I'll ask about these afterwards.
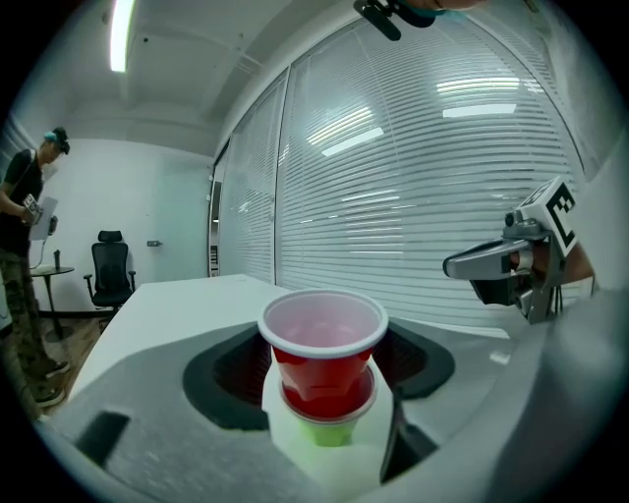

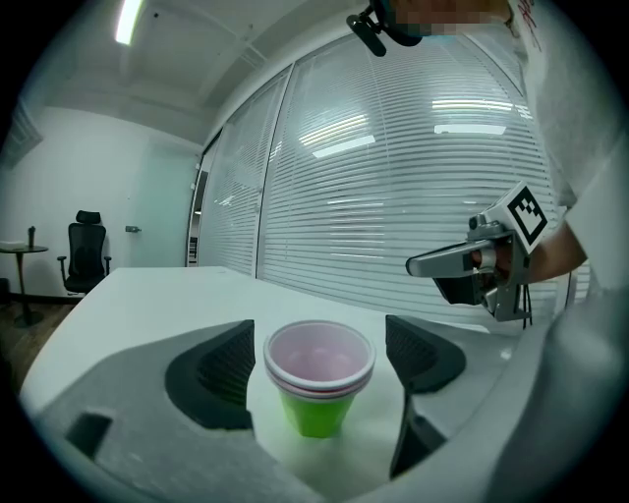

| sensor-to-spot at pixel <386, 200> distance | 406 millimeters |
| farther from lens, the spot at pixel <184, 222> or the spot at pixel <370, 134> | The spot at pixel <184, 222> |
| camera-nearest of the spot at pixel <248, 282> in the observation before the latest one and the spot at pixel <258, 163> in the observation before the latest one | The spot at pixel <248, 282> in the observation before the latest one |
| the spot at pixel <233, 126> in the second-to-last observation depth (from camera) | 1388 millimeters |
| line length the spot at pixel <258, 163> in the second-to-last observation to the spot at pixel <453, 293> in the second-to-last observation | 1162 millimeters |
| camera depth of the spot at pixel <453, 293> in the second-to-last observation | 285 millimeters |
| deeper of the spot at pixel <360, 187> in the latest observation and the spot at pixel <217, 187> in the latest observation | The spot at pixel <217, 187> in the latest observation |
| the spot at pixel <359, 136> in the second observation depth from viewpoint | 456 millimeters |
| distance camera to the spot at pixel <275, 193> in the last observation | 644 millimeters |
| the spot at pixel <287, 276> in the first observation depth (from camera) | 657 millimeters |
